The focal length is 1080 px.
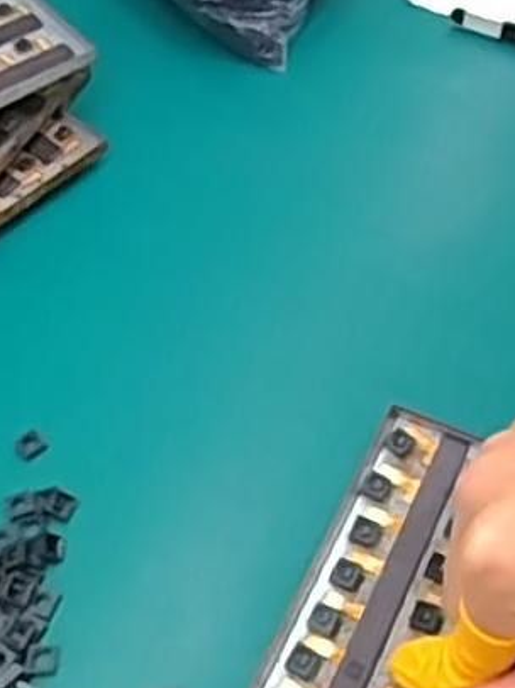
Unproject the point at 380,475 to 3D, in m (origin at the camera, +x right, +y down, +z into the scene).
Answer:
(0.044, 0.046, 0.383)

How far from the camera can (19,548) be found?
0.376 m

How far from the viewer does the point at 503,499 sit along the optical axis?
0.286 meters

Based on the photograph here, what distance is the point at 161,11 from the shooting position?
0.524 meters

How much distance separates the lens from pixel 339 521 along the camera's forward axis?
1.240ft

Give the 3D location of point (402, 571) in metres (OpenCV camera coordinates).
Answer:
(0.048, 0.074, 0.362)

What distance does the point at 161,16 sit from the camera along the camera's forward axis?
525mm

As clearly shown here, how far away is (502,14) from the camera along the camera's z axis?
1.751 ft

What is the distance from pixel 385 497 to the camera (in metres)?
0.379

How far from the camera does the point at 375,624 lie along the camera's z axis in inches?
13.89

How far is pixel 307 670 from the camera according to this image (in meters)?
0.349
